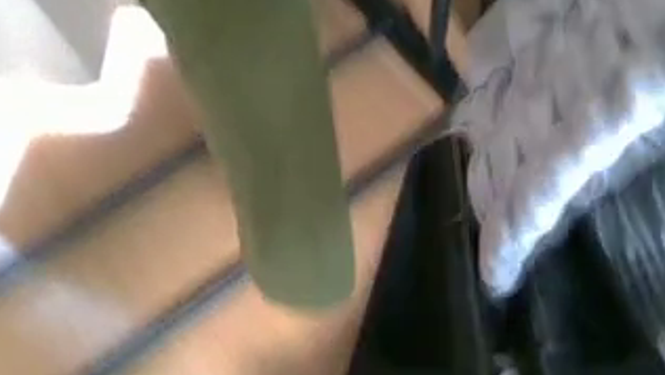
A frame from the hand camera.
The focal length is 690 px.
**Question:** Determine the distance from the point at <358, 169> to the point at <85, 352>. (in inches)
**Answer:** My estimate is 13.7 in.

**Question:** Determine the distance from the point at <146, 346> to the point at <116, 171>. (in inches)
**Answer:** My estimate is 8.1 in.

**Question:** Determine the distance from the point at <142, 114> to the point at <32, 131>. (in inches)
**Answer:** My estimate is 4.8 in.

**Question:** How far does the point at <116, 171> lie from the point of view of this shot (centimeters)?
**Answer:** Roughly 82.7 cm from the viewpoint.

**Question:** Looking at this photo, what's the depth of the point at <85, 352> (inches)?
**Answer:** The camera is 29.5 in from the point at <85, 352>.

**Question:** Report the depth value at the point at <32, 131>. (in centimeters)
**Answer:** Around 85.0 cm.

